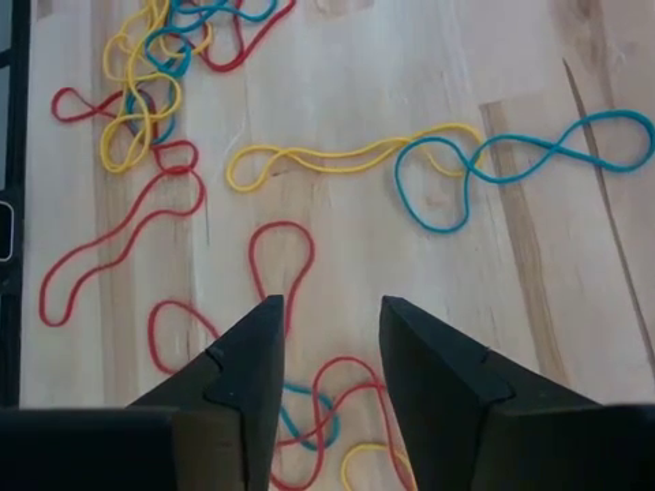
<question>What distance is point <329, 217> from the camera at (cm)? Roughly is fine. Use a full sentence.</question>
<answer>Point <329, 217> lies at roughly 25 cm from the camera.</answer>
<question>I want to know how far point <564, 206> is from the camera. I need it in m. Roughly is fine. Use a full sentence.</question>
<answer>From the lens, point <564, 206> is about 0.22 m away.</answer>
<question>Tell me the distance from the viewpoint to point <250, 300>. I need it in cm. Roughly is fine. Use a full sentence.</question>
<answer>From the viewpoint of this photo, point <250, 300> is 25 cm away.</answer>
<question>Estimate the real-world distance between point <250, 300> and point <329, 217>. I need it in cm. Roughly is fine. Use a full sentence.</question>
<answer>The actual distance between point <250, 300> and point <329, 217> is close to 7 cm.</answer>
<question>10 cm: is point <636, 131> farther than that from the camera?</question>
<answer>Yep</answer>
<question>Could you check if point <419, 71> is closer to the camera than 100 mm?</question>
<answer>Nope</answer>
